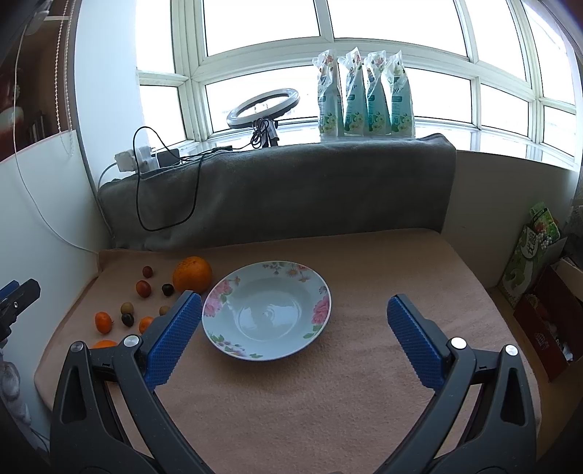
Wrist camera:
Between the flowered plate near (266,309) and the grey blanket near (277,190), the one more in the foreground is the flowered plate.
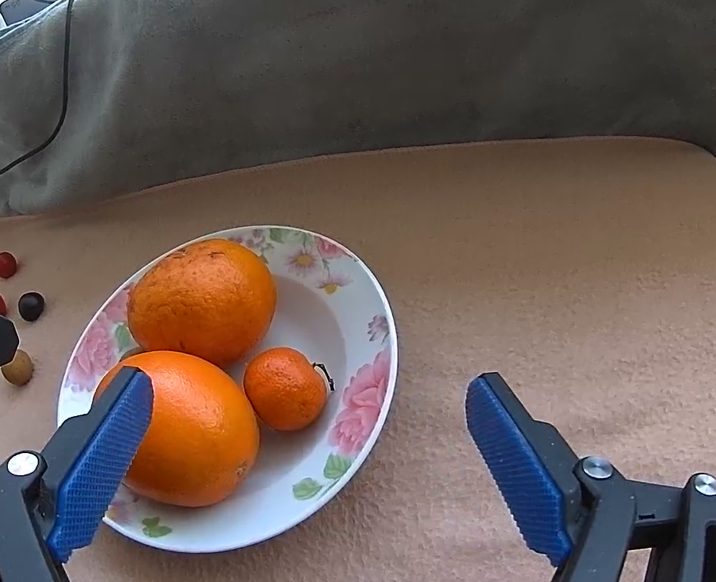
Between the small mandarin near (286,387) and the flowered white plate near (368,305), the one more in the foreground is the small mandarin.
